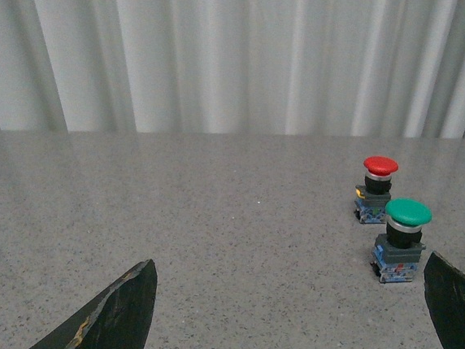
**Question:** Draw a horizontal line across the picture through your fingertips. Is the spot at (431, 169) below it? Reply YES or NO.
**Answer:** NO.

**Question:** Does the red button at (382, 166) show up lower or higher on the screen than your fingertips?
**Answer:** Higher.

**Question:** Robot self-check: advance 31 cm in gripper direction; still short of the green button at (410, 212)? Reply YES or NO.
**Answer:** NO.

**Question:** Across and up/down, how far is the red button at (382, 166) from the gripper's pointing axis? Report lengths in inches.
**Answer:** 5.2 in to the right, then 3.2 in down.

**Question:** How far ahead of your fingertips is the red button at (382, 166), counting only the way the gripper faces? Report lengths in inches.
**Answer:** 9.9 in.

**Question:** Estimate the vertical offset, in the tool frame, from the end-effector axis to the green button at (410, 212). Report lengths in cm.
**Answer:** 8.1 cm down.

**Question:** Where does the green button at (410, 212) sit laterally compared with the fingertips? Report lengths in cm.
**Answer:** 12.2 cm to the right.

